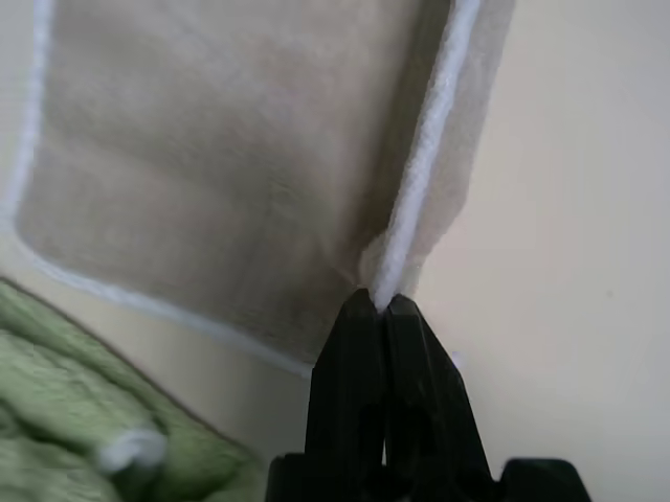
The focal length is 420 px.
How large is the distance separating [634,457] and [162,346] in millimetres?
209

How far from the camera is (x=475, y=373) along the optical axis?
0.586 ft

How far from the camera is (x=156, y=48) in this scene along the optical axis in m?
0.175

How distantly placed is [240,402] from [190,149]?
0.113m

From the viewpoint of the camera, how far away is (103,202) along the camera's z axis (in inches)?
7.21

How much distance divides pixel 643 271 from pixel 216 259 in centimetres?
18.4

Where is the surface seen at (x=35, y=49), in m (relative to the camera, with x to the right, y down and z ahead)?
(-0.132, -0.090, 0.182)

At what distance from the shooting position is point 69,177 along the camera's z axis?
0.183 meters

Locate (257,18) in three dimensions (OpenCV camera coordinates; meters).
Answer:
(-0.033, -0.099, 0.173)

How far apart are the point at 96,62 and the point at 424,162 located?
15.5 centimetres

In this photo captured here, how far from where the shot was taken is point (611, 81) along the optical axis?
0.174m

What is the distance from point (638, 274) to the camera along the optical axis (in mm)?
175

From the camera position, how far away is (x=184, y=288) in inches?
7.30

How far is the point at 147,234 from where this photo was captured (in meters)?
0.185

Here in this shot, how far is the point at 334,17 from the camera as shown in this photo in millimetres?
173

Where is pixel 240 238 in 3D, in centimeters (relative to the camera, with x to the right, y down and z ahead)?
(-4.2, -0.7, 18.3)

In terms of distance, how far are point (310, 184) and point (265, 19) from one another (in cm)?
7.2

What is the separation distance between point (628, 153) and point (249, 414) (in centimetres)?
19.7
